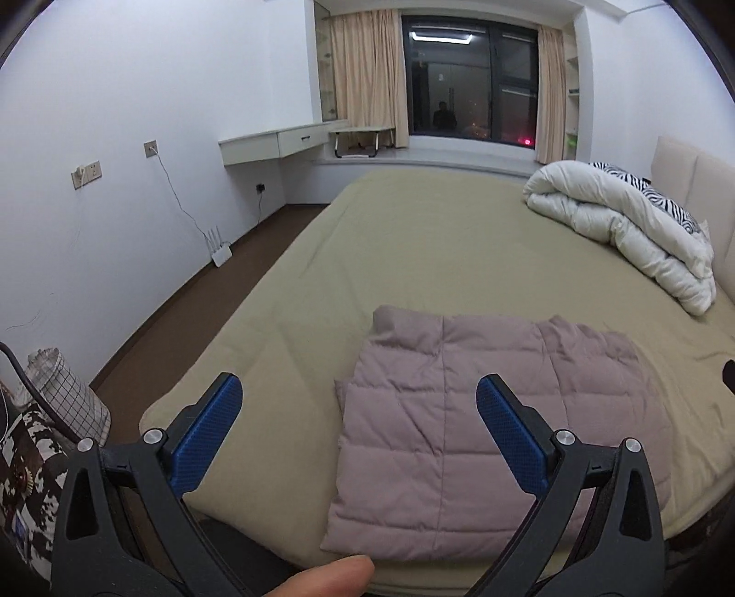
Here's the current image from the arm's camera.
Weighing pixel (515,430) against pixel (542,408) for camera distance, the nearer is pixel (515,430).
By my estimate, pixel (299,246) is 60.3 cm from the camera.
From the viewpoint of this photo, pixel (145,120) is 104.8 cm away.
The depth gap between pixel (178,443) and the farther pixel (468,408) is 18.1 cm.
